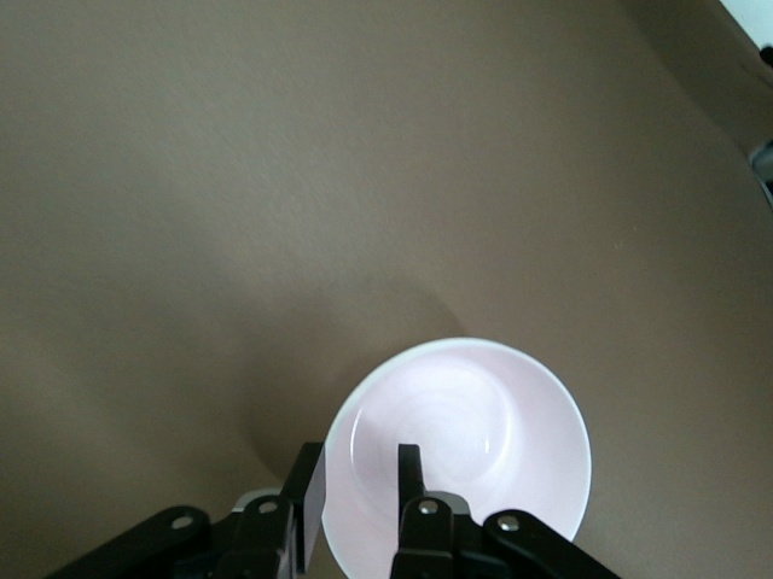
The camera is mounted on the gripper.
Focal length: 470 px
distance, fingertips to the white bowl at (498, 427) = 8.8 cm
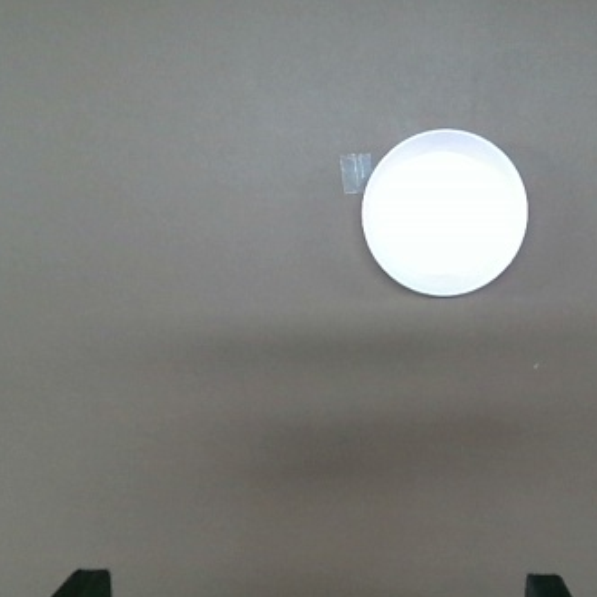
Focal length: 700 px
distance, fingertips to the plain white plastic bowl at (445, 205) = 41.4 cm
